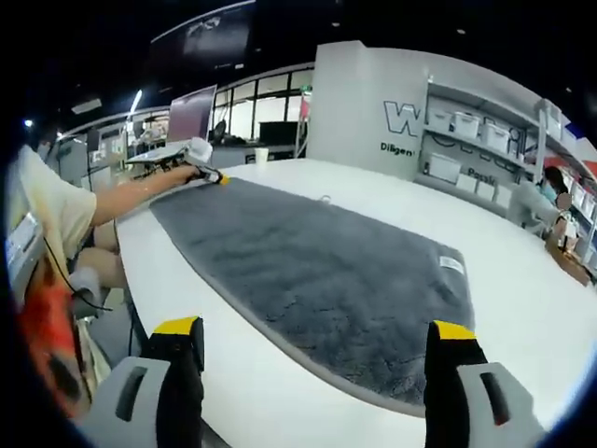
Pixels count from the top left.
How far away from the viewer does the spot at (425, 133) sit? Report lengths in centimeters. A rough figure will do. approximately 203 centimeters
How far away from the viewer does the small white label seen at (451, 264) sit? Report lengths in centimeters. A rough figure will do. approximately 27 centimeters
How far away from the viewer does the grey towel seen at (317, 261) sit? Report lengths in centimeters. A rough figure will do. approximately 26 centimeters
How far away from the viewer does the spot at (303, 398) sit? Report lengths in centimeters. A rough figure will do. approximately 11 centimeters
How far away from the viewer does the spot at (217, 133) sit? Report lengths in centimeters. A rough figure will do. approximately 269 centimeters
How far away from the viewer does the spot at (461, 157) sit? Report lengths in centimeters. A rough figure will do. approximately 187 centimeters
